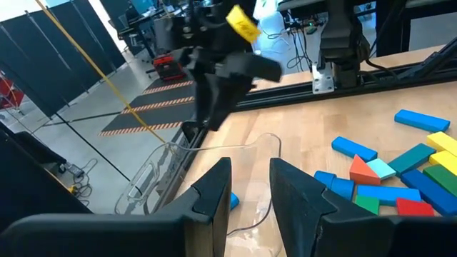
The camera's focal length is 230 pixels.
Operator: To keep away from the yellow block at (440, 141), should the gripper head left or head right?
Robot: Left
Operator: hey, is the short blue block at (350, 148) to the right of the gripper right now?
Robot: Yes
